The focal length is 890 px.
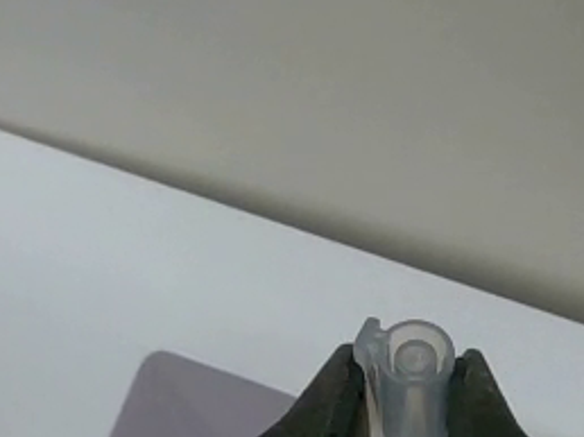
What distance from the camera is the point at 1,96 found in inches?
24.09

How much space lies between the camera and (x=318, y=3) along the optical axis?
39.3 cm

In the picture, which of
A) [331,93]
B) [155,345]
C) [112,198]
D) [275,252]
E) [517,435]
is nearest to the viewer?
[517,435]

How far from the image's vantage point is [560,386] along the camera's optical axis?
41.8cm

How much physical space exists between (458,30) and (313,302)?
182mm

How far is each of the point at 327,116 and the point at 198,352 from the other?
140 mm

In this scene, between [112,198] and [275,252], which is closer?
[275,252]

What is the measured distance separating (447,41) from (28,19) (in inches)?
10.45

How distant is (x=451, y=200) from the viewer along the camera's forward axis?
441 millimetres

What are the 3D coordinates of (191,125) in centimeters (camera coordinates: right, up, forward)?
(-5.4, 5.2, 51.8)

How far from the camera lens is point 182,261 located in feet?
1.712

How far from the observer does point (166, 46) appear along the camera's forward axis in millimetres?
476

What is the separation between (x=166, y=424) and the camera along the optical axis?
1.026ft

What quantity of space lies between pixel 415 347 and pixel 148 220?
41.9 centimetres

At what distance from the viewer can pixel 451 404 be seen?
4.53 inches

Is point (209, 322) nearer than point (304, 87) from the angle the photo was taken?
No

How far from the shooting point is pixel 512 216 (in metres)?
0.426

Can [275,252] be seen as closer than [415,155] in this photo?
No

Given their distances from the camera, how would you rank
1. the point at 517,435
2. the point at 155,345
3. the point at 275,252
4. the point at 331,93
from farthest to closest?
the point at 275,252
the point at 155,345
the point at 331,93
the point at 517,435

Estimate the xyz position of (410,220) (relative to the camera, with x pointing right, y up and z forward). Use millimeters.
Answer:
(64, -1, 471)

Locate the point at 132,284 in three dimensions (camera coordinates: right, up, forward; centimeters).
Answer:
(-8.7, -3.7, 51.7)

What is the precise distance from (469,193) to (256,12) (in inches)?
5.16

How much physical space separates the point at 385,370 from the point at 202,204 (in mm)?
420
